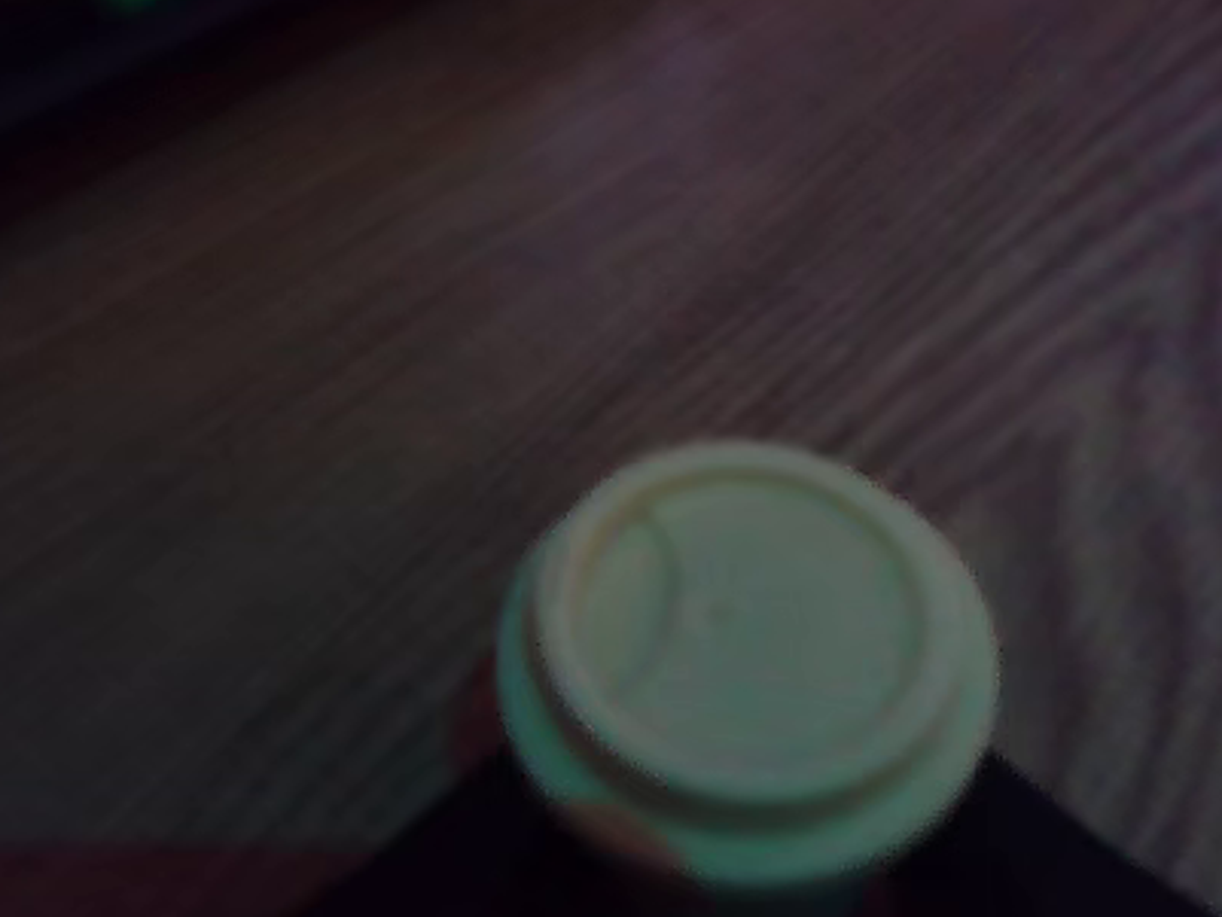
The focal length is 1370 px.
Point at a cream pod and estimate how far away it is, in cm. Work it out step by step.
Location: (748, 653)
Endpoints: (526, 558), (970, 780)
Size in the image = sqrt((970 - 526)^2 + (780 - 558)^2) = 496 px
True size: about 3.5 cm
Distance = focal length * true size / size in the image = 1370 * 3.5 / 496 = 9.7 cm
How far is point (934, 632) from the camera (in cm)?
9.8
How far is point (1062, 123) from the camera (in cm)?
21.2
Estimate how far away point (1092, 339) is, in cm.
18.0
